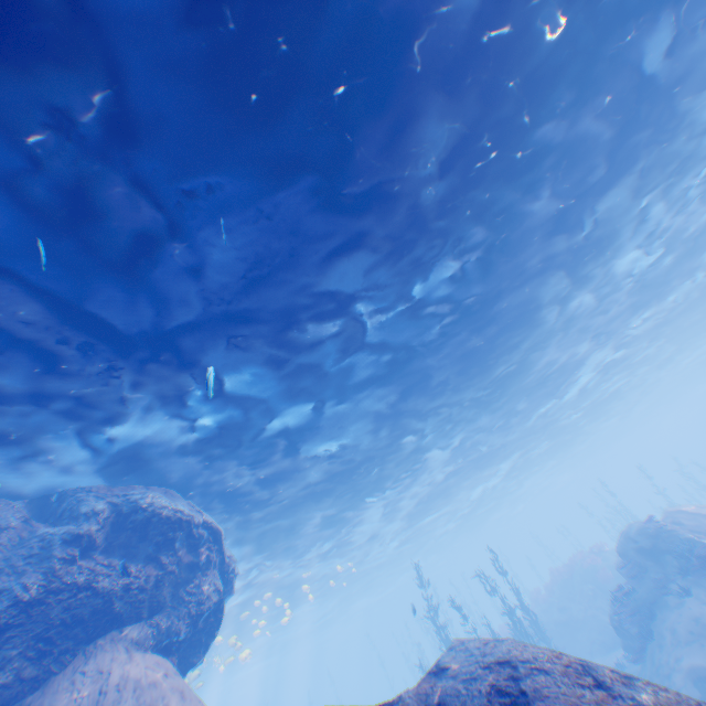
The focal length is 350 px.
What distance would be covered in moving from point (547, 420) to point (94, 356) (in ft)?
101

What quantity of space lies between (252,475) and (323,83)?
1292 cm

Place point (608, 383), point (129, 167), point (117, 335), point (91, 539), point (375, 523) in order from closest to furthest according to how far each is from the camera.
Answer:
point (129, 167), point (117, 335), point (91, 539), point (375, 523), point (608, 383)

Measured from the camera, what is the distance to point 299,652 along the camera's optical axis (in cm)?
6762

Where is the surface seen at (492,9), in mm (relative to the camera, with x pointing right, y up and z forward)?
(2529, 6228, 6398)

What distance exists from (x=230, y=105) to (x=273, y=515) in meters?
17.1

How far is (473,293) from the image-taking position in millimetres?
12188

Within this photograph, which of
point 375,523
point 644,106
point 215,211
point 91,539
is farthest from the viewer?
point 375,523

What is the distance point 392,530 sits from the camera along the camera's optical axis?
3130 centimetres

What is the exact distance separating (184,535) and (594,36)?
620 inches

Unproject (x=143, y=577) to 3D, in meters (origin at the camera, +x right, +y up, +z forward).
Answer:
(-5.20, -5.58, 8.77)

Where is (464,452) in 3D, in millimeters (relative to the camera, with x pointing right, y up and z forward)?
(7875, -7022, 24828)

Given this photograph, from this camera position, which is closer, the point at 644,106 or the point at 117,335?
the point at 117,335

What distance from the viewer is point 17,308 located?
6328mm

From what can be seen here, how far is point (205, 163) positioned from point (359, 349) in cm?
682

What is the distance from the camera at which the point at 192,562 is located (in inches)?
397

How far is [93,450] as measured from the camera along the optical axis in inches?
372

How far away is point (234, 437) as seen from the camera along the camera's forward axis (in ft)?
38.7

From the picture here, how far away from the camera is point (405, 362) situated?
43.5ft

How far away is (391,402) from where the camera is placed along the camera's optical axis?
14.9 metres

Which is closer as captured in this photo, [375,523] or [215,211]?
[215,211]

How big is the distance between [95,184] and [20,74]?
142cm

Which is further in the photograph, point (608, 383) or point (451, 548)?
point (451, 548)
